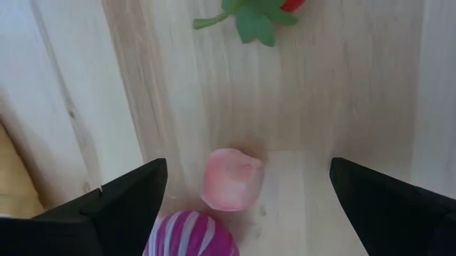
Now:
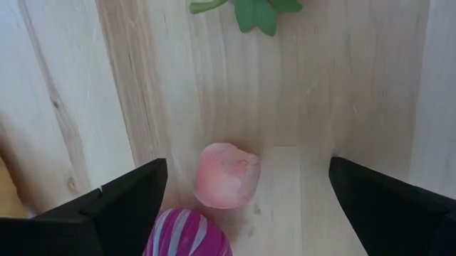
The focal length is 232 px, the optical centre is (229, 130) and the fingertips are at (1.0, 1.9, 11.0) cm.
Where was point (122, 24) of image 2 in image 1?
[131, 38]
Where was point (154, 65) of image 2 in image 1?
[162, 76]
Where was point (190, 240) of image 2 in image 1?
[199, 242]
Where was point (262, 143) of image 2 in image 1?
[266, 146]
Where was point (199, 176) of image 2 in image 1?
[207, 180]
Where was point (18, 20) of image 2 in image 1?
[35, 31]
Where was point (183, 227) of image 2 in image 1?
[192, 229]
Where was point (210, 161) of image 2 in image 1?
[216, 166]
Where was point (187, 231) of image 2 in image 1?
[196, 233]
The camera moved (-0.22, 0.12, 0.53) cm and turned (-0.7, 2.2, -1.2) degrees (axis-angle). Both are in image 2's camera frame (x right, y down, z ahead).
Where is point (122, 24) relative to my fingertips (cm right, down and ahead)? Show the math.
In image 1: (131, 38)
Lens distortion: small
With the camera's turn undone = (131, 38) rotated by (0.7, -2.2, 1.2) degrees = (122, 31)
Shift in y = 31 − 24 = 7 px, too small to triangulate
Depth ≈ 10.9 cm
Right of the camera = (x − centre x) × depth / focal length = (122 − 229) × 10.9 / 232 = -5.0 cm
Down from the camera = (y − centre y) × depth / focal length = (24 − 130) × 10.9 / 232 = -5.0 cm
Offset = (right, down, depth) − fingertips = (-5.0, -5.0, 10.9) − (1.0, 1.9, 11.0) = (-6.0, -6.9, -0.1) cm
Would the fingertips close on that exact spot? no
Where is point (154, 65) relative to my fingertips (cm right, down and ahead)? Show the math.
In image 1: (162, 76)
Lens distortion: small
With the camera's turn undone = (162, 76) rotated by (0.7, -2.2, 1.2) degrees = (153, 71)
Shift in y = 71 − 65 = 6 px, too small to triangulate
Depth ≈ 11.2 cm
Right of the camera = (x − centre x) × depth / focal length = (154 − 229) × 11.2 / 232 = -3.6 cm
Down from the camera = (y − centre y) × depth / focal length = (65 − 130) × 11.2 / 232 = -3.1 cm
Offset = (right, down, depth) − fingertips = (-3.6, -3.1, 11.2) − (1.0, 1.9, 11.0) = (-4.6, -5.0, 0.2) cm
Would the fingertips close on that exact spot? no
